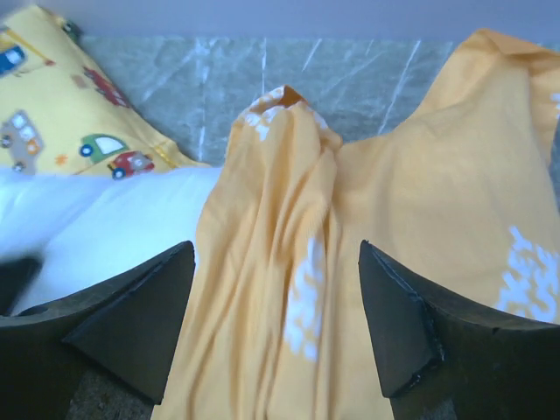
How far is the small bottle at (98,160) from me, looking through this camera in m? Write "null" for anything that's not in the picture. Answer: null
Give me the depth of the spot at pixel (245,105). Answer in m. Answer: 0.541 m
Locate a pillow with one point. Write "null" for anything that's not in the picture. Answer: (106,220)
